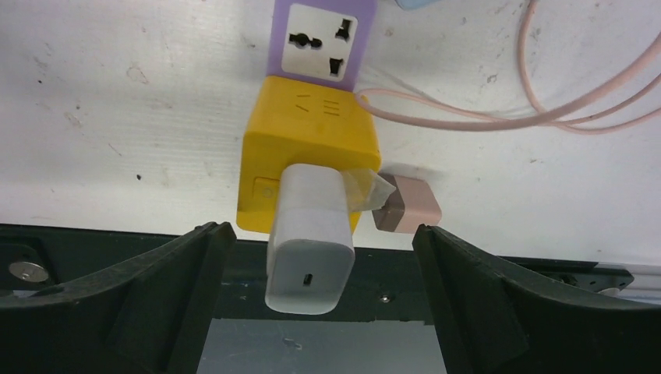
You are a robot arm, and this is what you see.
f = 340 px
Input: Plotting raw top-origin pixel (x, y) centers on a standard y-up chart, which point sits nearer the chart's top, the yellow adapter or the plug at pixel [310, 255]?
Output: the plug
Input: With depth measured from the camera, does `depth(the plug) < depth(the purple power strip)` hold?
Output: yes
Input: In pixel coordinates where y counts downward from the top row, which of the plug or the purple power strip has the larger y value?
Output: the plug
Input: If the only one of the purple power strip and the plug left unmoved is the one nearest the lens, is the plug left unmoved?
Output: yes
